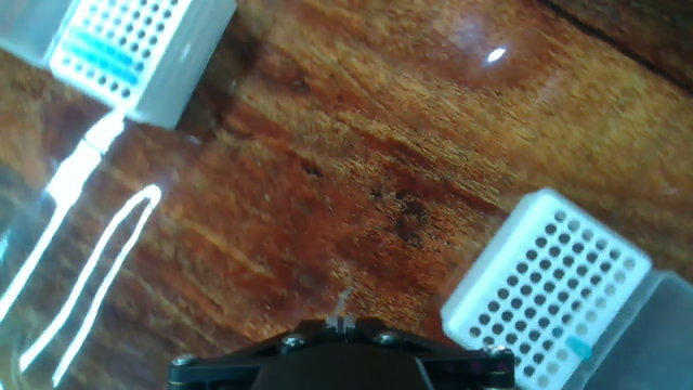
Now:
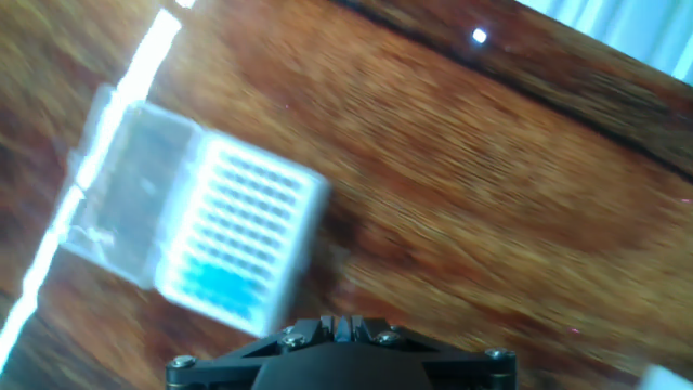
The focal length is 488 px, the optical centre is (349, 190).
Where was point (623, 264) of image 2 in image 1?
[504, 102]
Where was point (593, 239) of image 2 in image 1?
[479, 75]
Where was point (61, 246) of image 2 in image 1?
out of view
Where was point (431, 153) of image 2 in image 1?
out of view
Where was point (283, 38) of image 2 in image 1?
out of view
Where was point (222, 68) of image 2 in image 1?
out of view
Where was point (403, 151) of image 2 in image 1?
out of view
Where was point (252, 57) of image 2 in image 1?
out of view
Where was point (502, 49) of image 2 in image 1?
out of view
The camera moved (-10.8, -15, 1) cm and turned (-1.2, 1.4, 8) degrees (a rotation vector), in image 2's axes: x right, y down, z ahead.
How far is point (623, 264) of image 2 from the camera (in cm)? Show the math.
Same point in image 1: (504, 102)
Lens distortion: small
With the camera's turn undone = (504, 102) rotated by (1.2, -1.4, -8) degrees = (477, 72)
Parallax in y = 72 − 264 = -192 px
Pixels from centre = 72 − 190 = -118 px
Depth = (focal length × move down − pixels from centre × move ahead) ÷ parallax = (488 × (-15) − (-118) × 1) ÷ (-192) = (-7320 − (-118)) ÷ (-192) = -7202 ÷ (-192) = 37.5 cm
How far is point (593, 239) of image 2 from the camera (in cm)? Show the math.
Same point in image 1: (479, 75)
Lens distortion: small
With the camera's turn undone = (479, 75) rotated by (1.2, -1.4, -8) degrees = (449, 49)
Parallax in y = 49 − 239 = -190 px
Pixels from centre = 49 − 190 = -141 px
Depth = (focal length × move down − pixels from centre × move ahead) ÷ parallax = (488 × (-15) − (-141) × 1) ÷ (-190) = (-7320 − (-141)) ÷ (-190) = -7179 ÷ (-190) = 37.8 cm
